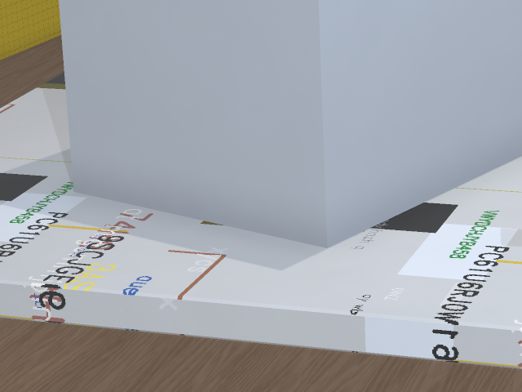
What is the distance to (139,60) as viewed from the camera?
146.9cm

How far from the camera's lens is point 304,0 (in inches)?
53.10

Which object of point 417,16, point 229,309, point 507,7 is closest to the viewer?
point 229,309

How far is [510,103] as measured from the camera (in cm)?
156.8

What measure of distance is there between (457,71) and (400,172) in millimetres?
101

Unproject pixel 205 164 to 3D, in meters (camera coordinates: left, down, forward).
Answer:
(0.042, -0.024, 1.453)

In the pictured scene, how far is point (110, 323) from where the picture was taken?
4.402 ft

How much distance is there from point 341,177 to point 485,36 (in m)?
0.207

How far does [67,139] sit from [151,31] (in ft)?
0.915

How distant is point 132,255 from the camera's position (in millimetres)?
1402

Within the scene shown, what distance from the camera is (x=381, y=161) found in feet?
4.705

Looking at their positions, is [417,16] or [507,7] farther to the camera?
[507,7]

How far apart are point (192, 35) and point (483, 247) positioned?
26.8 centimetres

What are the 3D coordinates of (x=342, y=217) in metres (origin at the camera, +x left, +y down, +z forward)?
(-0.061, 0.016, 1.407)

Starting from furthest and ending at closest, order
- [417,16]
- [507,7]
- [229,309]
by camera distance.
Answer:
[507,7], [417,16], [229,309]

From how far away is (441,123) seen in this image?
149.1 cm

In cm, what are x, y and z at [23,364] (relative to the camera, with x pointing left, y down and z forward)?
(35.4, 25.1, 283.5)

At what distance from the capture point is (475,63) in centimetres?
151.5

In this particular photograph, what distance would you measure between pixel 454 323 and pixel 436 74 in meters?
0.286

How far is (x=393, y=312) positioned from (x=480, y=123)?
1.022 feet

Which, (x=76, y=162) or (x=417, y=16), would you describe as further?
(x=76, y=162)

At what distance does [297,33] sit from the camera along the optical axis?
1361mm
